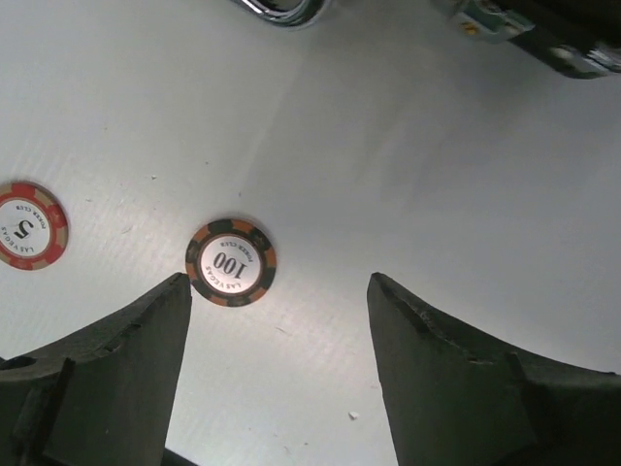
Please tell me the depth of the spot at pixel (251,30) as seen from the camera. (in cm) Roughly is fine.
16
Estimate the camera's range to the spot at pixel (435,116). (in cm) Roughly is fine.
17
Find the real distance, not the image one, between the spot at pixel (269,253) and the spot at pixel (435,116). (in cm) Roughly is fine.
9
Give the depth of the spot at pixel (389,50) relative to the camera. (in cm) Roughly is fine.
16
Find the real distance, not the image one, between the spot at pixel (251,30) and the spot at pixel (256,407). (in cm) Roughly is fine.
17
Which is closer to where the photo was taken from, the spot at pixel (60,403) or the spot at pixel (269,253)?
spot at pixel (60,403)
